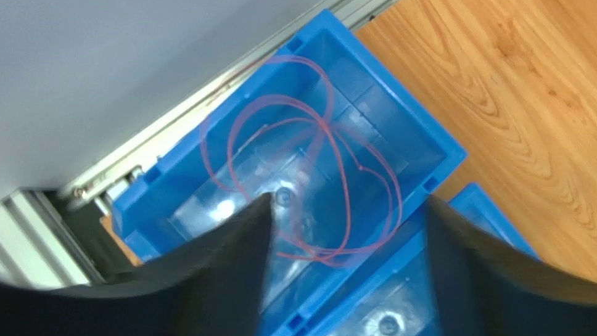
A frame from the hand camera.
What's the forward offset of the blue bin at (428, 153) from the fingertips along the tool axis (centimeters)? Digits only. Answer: 12.7
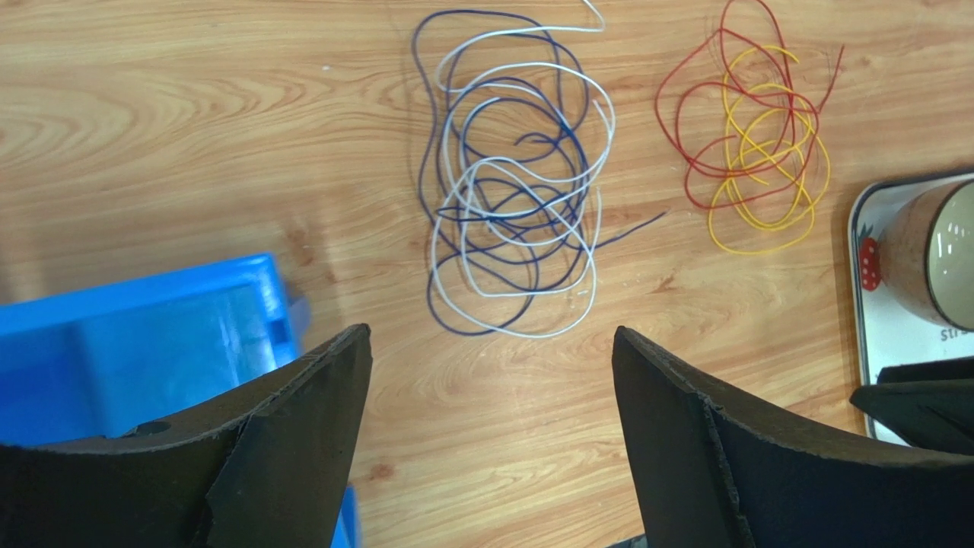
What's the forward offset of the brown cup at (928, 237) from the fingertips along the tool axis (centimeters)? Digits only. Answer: 19.8
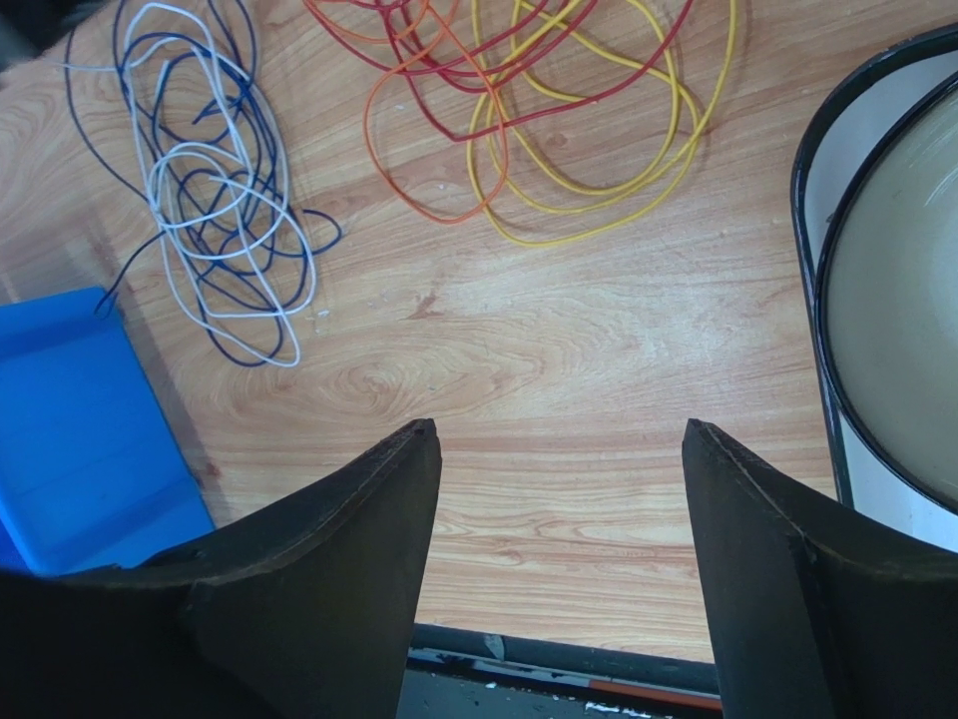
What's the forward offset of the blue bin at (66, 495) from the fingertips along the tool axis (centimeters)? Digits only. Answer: 11.1
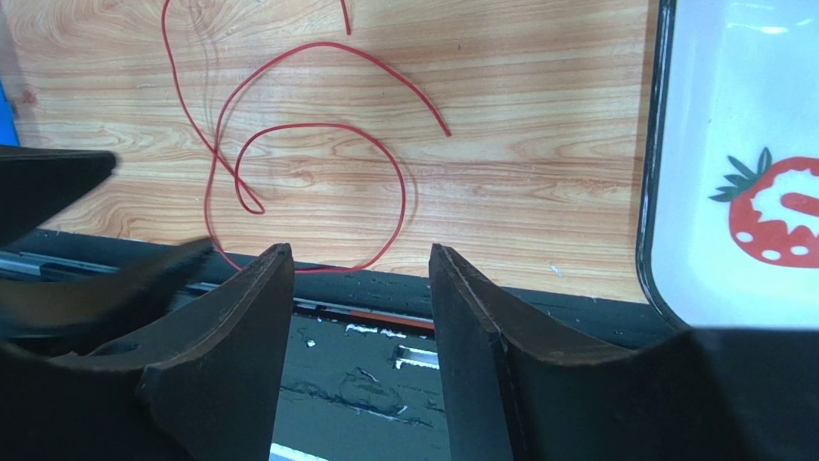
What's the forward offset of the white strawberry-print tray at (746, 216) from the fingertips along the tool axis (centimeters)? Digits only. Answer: 4.3
